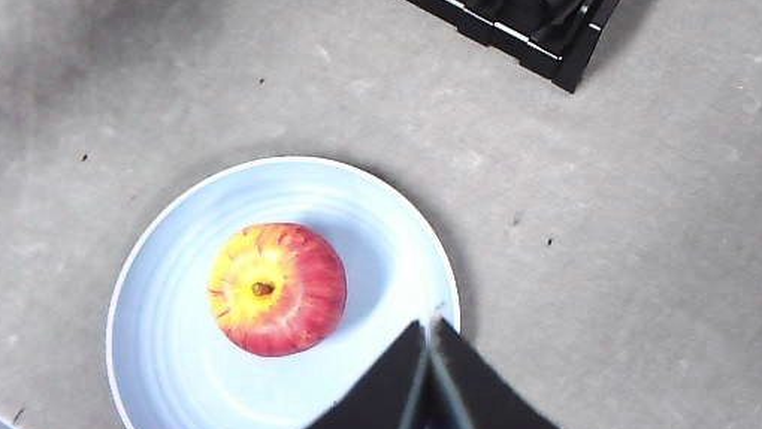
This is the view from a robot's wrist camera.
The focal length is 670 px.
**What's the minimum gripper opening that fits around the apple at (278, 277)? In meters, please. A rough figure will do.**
0.07

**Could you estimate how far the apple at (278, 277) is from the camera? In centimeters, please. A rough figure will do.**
36

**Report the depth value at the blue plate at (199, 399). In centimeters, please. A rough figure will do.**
39

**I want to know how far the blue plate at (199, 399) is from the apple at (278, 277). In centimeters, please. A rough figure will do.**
10

